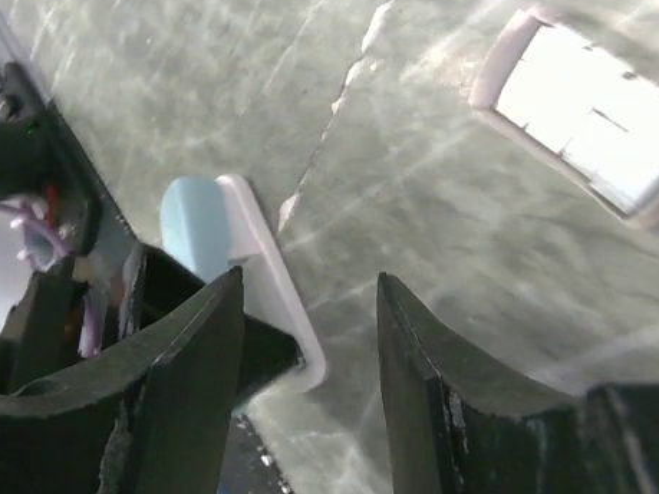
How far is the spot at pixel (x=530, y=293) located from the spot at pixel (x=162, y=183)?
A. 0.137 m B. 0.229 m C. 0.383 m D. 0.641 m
B
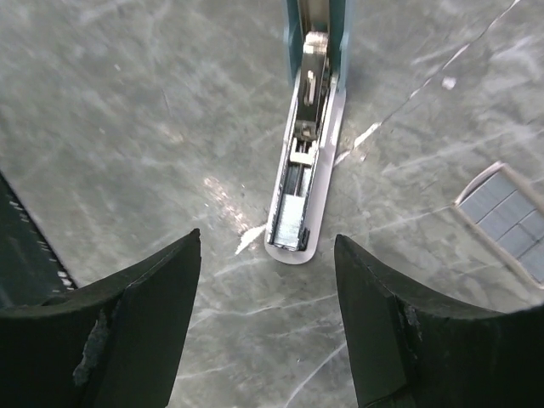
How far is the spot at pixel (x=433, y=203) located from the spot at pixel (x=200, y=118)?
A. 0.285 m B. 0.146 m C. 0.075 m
B
